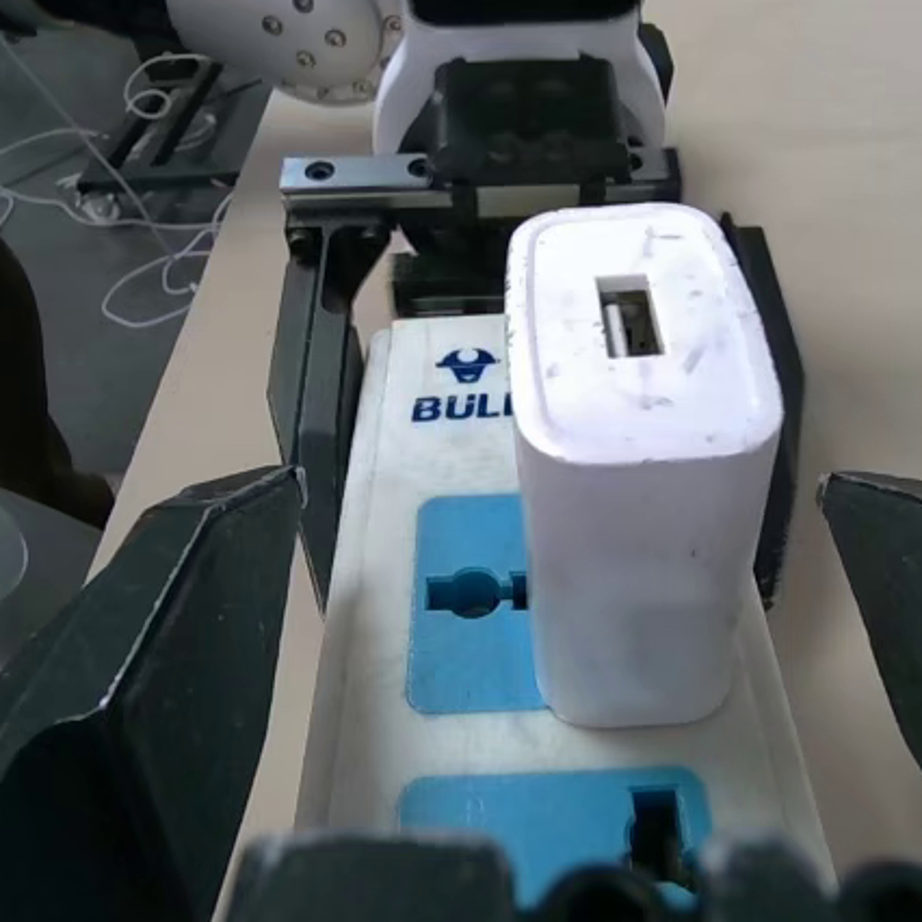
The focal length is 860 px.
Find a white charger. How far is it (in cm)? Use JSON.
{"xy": [646, 462], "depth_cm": 7.7}
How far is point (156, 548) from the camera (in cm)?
7.1
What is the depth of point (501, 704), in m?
0.097
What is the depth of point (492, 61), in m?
0.162
